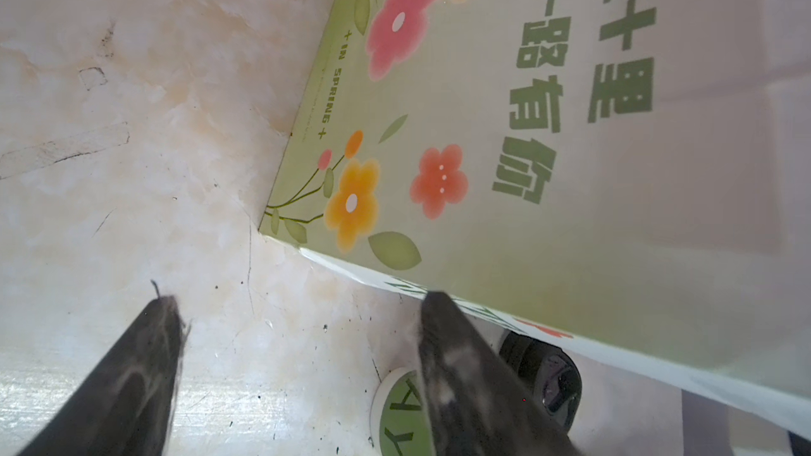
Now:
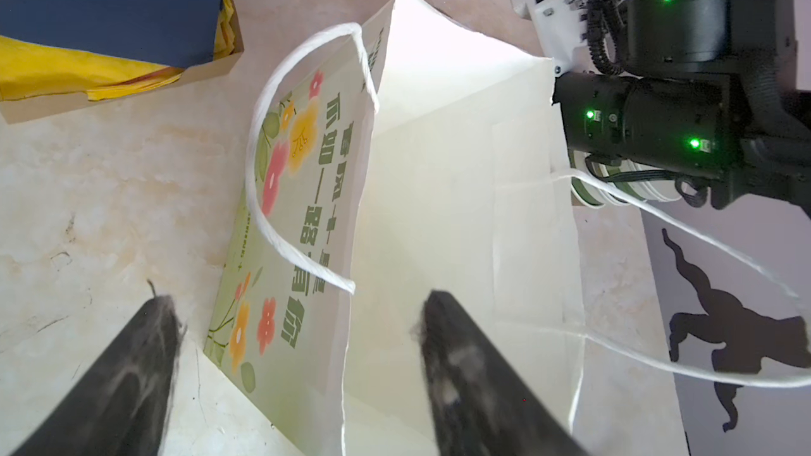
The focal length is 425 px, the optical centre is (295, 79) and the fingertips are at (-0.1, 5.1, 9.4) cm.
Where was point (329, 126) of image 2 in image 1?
out of view
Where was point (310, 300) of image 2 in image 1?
[576, 135]
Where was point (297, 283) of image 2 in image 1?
[524, 119]
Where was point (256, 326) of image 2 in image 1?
[406, 185]
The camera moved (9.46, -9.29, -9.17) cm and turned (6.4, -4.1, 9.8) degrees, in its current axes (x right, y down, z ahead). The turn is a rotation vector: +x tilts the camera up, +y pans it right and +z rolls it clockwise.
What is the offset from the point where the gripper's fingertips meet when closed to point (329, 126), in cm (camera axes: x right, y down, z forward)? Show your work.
Same point in image 1: out of view, so can't triangulate
Estimated depth ≈ 27.6 cm
Right of the camera ≈ 2.2 cm
Down from the camera ≈ 2.8 cm
Offset = (right, down, depth) − fingertips = (2.2, 2.8, 27.6) − (-0.1, 5.1, 9.4) = (2.3, -2.3, 18.2) cm
Would the fingertips close on that exact spot? no
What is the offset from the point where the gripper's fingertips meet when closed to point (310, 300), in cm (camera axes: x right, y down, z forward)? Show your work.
Same point in image 1: (576, 135)
Lens distortion: small
With the camera's turn undone = (576, 135) rotated by (-6.4, 4.1, -9.8) degrees = (637, 133)
Parallax in x = 637 − 310 = 327 px
Pixels from centre = 637 − 295 = 342 px
Depth = (focal length × move right − pixels from centre × move ahead) / parallax = (425 × 9.46 − 342 × (-9.17)) / 327 = (4020.5 − (-3136.14)) / 327 = 7156.64 / 327 = 21.9 cm
Right of the camera ≈ 0.8 cm
Down from the camera ≈ 10.7 cm
Offset = (right, down, depth) − fingertips = (0.8, 10.7, 21.9) − (-0.1, 5.1, 9.4) = (0.9, 5.6, 12.5) cm
Would the fingertips close on that exact spot? no
